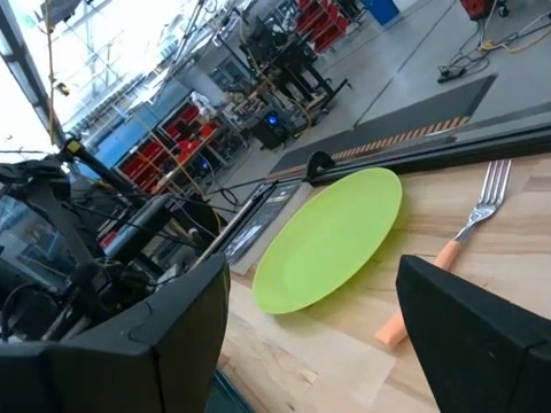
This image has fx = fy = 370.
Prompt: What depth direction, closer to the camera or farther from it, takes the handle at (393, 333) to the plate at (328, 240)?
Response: farther

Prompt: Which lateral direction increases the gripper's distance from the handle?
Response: left

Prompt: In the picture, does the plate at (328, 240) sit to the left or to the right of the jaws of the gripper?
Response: right

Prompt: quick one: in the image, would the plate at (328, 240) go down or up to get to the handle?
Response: down

